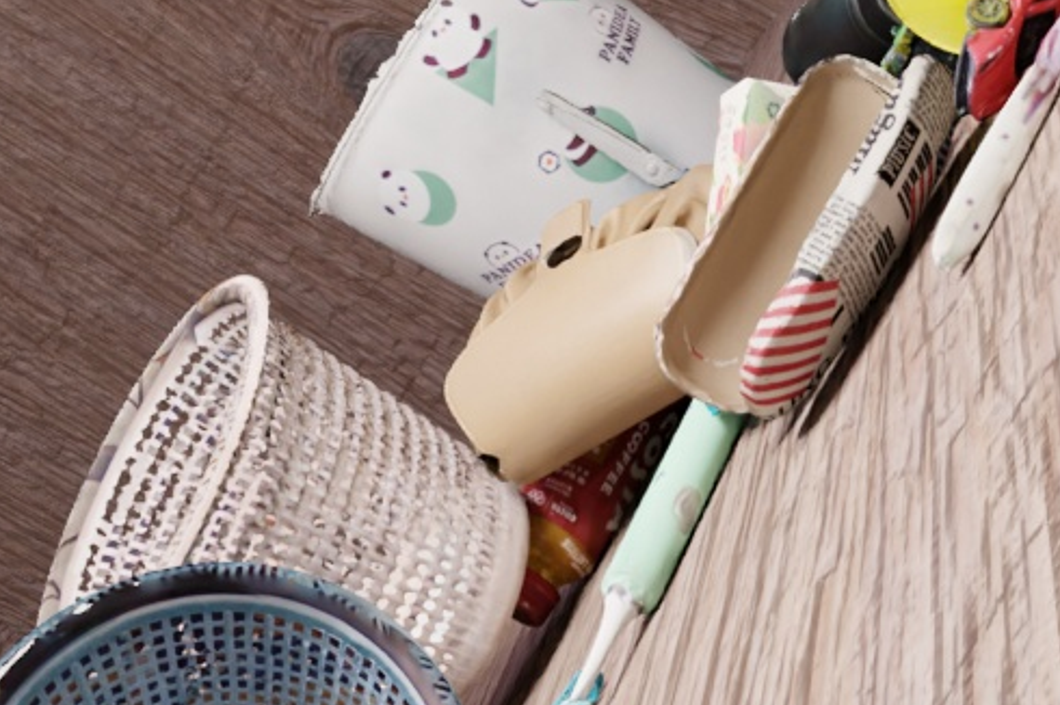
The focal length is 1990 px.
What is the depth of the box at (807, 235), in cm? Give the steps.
Edges: (926, 53), (699, 400)
Real size ≈ 16.5 cm
Size in pixels = √((926 − 699)² + (400 − 53)²) = 415 px
Distance from the camera = focal length × real size / size in pixels = 1990 × 16.5 / 415 = 79.1 cm
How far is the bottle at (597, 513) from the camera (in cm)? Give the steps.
Edges: (670, 408), (533, 626)
Real size ≈ 14.6 cm
Size in pixels = √((670 − 533)² + (626 − 408)²) = 257 px
Distance from the camera = focal length × real size / size in pixels = 1990 × 14.6 / 257 = 113.1 cm
